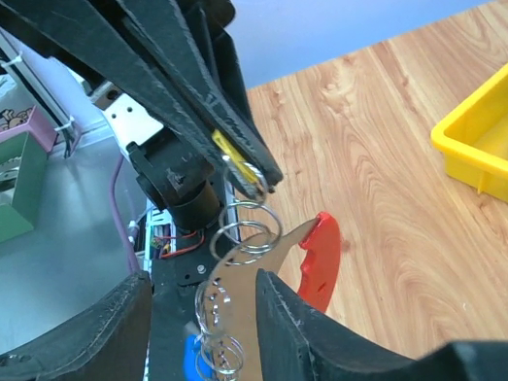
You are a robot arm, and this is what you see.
What distance along the pointing axis separates the jaws from the yellow fruit tray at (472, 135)? approximately 29.1 centimetres
Compared with the jaws, is the yellow fruit tray on the left or the right? right
